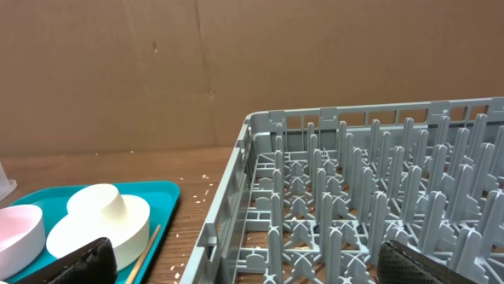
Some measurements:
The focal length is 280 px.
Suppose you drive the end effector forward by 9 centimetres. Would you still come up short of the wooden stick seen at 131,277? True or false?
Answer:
true
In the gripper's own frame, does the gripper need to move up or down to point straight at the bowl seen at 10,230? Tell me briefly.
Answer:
Go down.
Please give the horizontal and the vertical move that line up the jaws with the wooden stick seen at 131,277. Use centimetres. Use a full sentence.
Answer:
To line the gripper up with the wooden stick seen at 131,277, it should move 13.5 centimetres to the left and 19.7 centimetres down.
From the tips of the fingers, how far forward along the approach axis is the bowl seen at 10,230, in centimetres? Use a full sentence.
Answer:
In the gripper's forward direction, the gap from the tips to the bowl seen at 10,230 measures 22.6 centimetres.
